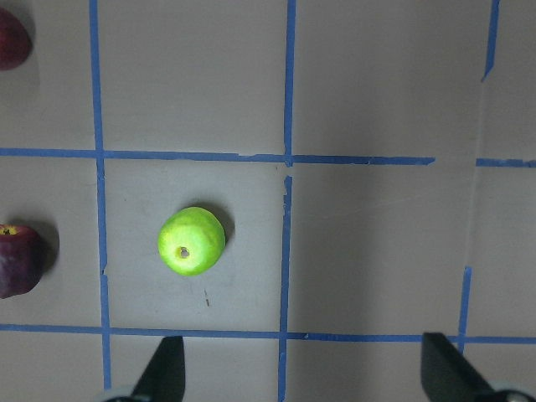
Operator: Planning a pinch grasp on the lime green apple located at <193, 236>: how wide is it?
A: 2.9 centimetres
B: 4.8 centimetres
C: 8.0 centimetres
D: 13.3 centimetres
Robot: C: 8.0 centimetres
